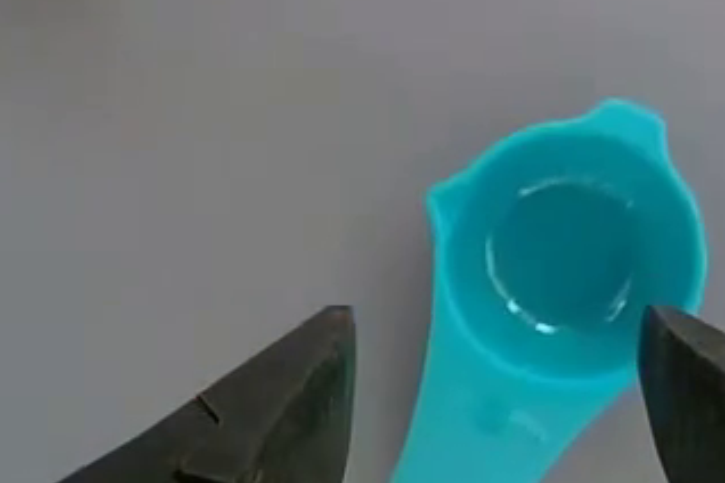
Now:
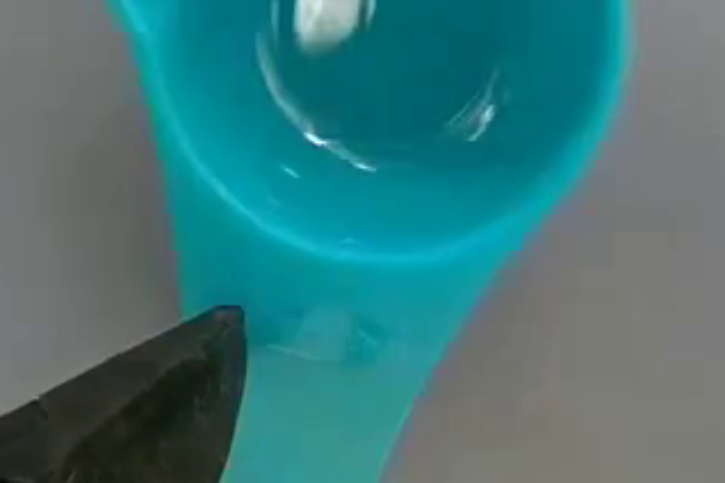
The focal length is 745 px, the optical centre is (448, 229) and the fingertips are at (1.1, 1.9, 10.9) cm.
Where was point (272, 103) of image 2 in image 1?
[489, 281]
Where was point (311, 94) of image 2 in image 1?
[513, 279]
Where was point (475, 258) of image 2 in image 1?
[597, 390]
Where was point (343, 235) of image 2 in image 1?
[520, 363]
